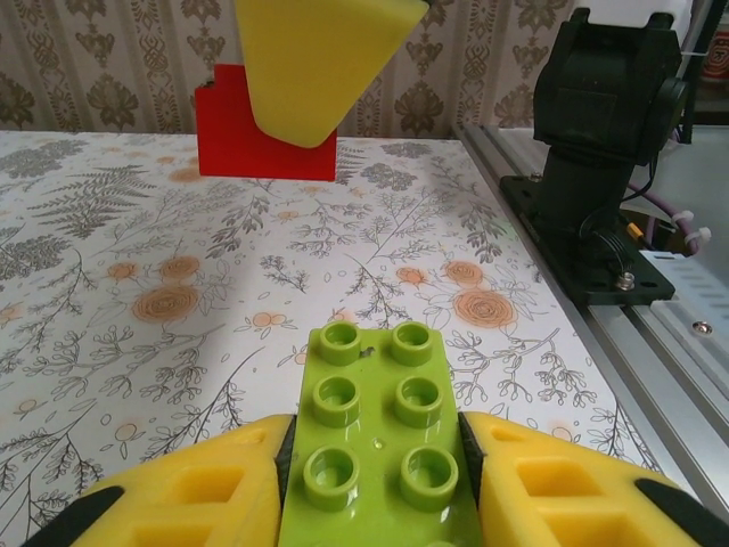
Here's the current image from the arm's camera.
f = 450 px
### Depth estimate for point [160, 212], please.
It's 15.1 inches away.

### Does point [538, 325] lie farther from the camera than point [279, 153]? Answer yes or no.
Yes

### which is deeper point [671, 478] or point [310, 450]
Probably point [671, 478].

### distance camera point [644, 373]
Around 9.5 inches.

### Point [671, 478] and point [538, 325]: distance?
It comes to 4.1 inches.

